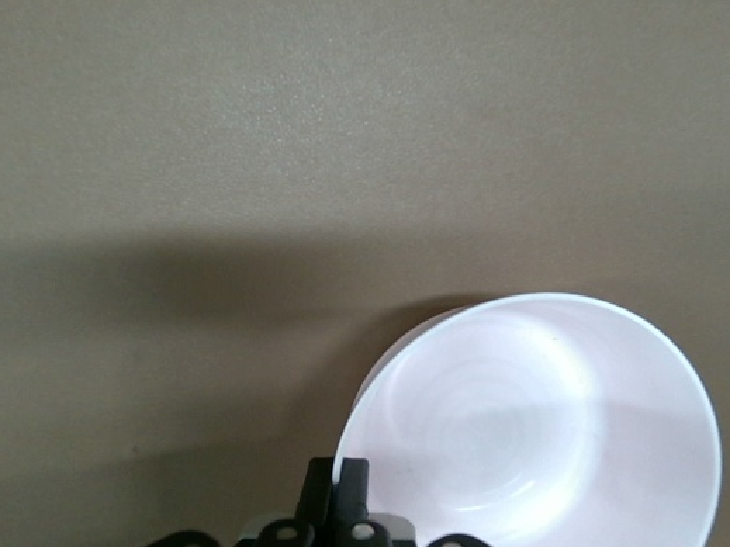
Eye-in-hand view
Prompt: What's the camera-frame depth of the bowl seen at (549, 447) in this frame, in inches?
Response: 7.8in or so.

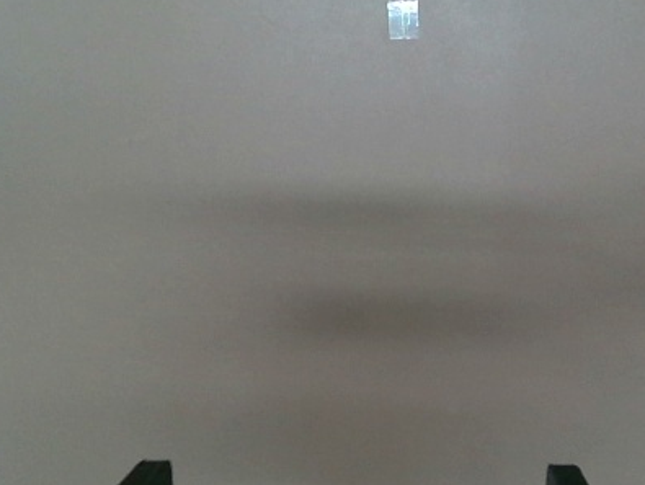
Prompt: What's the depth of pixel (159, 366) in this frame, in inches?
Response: 24.4in or so.

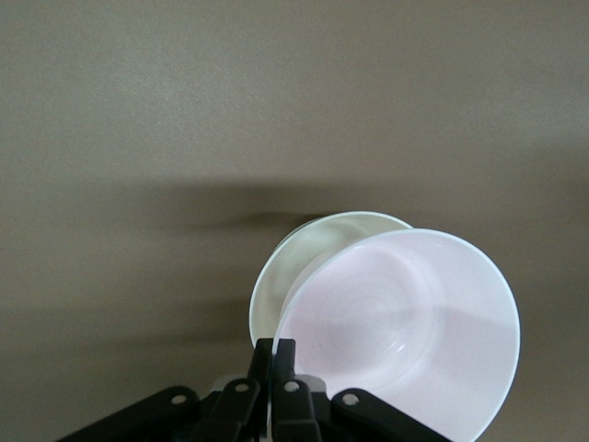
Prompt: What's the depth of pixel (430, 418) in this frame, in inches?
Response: 7.0in or so.

